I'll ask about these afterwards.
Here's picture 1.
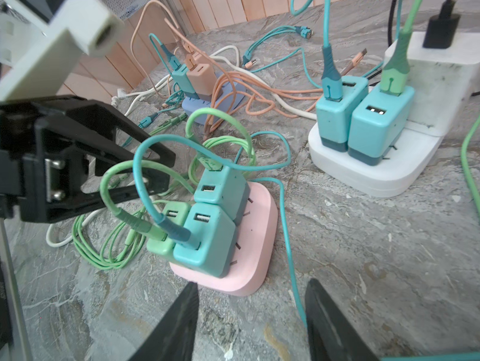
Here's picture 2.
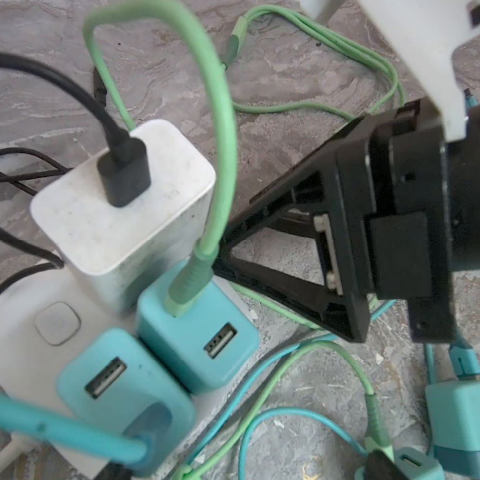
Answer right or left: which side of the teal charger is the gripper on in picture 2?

right

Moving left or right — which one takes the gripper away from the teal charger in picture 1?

left

